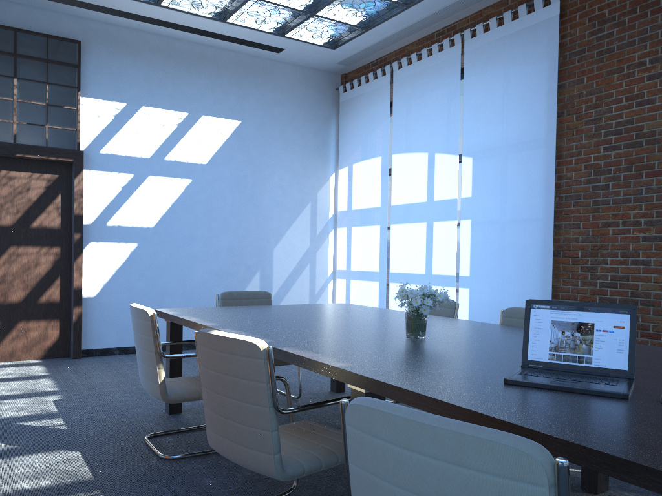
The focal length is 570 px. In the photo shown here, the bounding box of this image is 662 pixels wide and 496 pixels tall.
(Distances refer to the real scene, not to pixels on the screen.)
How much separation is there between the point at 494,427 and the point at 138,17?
24.7 feet

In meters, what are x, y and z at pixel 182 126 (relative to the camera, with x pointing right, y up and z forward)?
(-1.91, 1.85, 7.37)

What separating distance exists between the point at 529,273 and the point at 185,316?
337cm

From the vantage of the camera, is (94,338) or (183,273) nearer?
(94,338)

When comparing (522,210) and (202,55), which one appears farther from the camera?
(202,55)

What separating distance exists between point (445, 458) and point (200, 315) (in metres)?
3.20

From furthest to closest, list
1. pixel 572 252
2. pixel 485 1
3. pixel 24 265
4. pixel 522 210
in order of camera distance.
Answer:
pixel 24 265 → pixel 485 1 → pixel 522 210 → pixel 572 252

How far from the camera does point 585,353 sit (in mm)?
2122

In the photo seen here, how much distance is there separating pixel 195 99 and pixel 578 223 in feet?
16.2

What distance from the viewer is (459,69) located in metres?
6.42

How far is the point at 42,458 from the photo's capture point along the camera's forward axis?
345 centimetres

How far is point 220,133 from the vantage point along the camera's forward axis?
7646 millimetres

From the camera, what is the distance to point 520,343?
2981 millimetres

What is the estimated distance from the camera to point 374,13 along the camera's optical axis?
6471 millimetres

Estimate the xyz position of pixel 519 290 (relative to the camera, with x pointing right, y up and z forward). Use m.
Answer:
(1.88, -0.19, 5.70)

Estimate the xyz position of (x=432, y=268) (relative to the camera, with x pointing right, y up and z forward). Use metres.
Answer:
(1.20, 0.02, 6.78)

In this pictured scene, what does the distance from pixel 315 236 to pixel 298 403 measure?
3987 mm

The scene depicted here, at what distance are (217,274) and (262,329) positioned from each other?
4466mm

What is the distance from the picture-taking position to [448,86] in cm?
657

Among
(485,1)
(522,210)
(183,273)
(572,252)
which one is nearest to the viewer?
(572,252)

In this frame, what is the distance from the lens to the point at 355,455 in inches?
52.7

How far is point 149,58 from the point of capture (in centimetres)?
713

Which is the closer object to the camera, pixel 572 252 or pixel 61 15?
pixel 572 252
